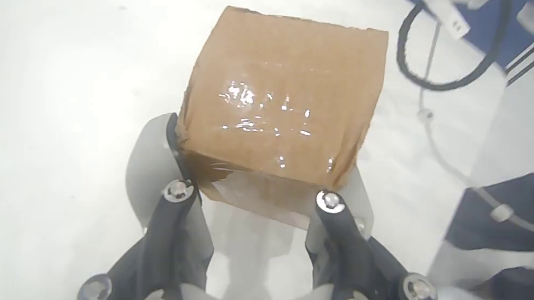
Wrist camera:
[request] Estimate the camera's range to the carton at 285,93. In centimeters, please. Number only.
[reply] 10.5
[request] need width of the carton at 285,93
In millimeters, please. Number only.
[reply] 75
